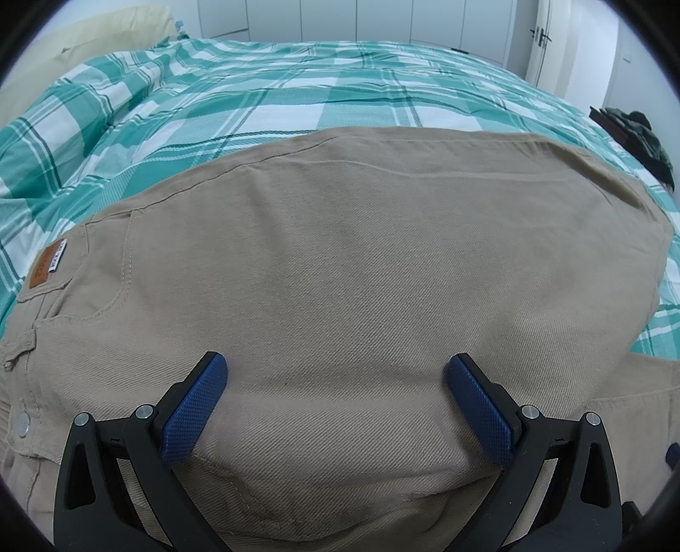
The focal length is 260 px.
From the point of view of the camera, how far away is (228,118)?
8.94 inches

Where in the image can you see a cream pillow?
(85,30)

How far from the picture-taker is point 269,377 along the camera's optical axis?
94 millimetres

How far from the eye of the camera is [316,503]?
64 mm

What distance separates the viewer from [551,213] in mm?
144

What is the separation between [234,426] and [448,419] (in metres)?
0.08

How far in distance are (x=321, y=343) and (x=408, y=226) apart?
0.08 m

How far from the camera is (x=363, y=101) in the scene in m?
0.24

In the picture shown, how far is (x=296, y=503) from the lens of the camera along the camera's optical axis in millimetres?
64

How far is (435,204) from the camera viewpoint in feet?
0.47

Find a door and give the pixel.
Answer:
(548, 38)

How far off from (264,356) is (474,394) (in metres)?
0.08

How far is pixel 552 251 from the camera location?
12.5 cm

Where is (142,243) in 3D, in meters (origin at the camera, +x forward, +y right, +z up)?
(0.136, -0.127, 0.024)

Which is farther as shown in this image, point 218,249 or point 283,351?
point 218,249

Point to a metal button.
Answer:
[21, 424]

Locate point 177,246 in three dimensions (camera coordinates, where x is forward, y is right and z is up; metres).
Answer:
(0.134, -0.094, 0.020)

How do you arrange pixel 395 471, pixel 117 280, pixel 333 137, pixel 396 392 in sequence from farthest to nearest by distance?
pixel 333 137 > pixel 117 280 > pixel 396 392 > pixel 395 471

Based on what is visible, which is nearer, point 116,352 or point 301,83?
point 116,352

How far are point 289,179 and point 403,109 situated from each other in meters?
0.17
